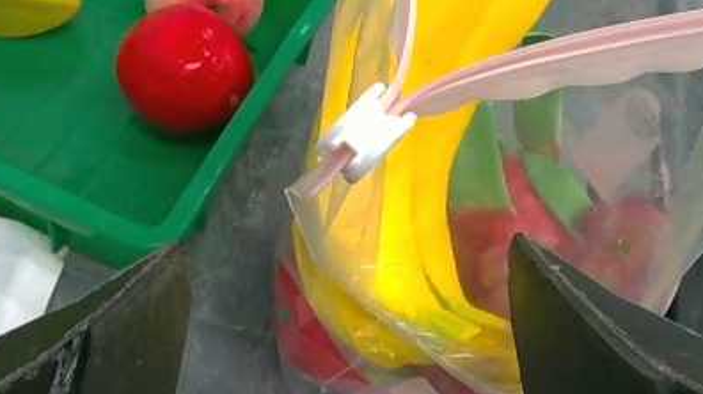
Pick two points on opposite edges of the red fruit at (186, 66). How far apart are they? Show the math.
Physical size ≈ 7.0 cm
Opposite edges: (139, 114), (228, 25)
Size in pixels = √((228 − 139)² + (114 − 25)²) = 126 px
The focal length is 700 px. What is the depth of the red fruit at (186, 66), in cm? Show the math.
Depth = focal length × physical size ÷ size in pixels = 700 × 7.0 ÷ 126 = 38.9 cm
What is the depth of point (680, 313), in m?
0.436
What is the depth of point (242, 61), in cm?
39.5
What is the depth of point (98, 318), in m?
0.099
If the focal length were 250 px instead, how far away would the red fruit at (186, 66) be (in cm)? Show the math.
Depth = focal length × physical size ÷ size in pixels = 250 × 7.0 ÷ 126 = 13.9 cm
